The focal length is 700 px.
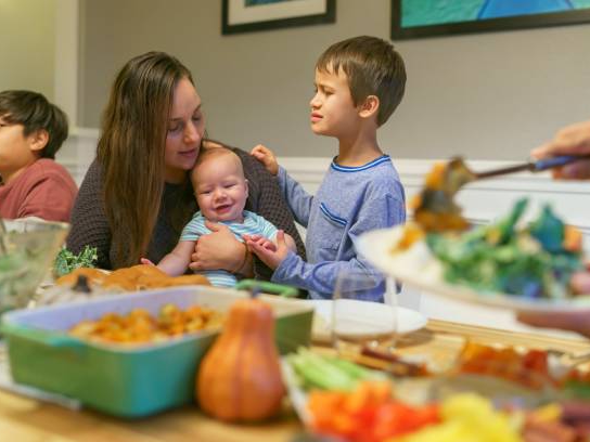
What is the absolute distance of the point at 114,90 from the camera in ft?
6.23

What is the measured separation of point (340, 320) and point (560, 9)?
5.55 feet

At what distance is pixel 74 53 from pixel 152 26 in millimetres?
472

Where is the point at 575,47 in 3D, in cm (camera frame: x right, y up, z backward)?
(89, 55, -224)

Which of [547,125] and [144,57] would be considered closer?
[144,57]

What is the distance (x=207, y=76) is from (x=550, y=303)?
105 inches

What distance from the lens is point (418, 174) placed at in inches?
98.7

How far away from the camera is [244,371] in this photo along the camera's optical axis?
725 mm

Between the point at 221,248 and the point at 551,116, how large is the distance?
3.97 feet

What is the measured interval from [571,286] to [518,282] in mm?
57

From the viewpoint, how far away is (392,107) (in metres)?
2.09

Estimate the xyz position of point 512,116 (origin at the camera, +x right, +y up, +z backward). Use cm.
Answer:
(73, 35, -236)

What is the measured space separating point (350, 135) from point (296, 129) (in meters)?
0.83

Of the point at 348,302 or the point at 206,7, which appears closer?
the point at 348,302

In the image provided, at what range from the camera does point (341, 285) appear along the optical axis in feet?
3.16

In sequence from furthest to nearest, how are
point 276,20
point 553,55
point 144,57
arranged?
point 276,20 > point 553,55 > point 144,57

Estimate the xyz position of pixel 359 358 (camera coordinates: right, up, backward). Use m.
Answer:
(0.08, -0.17, -0.87)

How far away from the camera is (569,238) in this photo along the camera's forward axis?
70 cm

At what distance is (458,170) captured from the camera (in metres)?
0.79

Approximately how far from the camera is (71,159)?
3437 mm

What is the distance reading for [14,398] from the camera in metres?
0.80

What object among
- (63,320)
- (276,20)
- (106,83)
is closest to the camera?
(63,320)

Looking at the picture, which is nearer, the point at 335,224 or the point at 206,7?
the point at 335,224
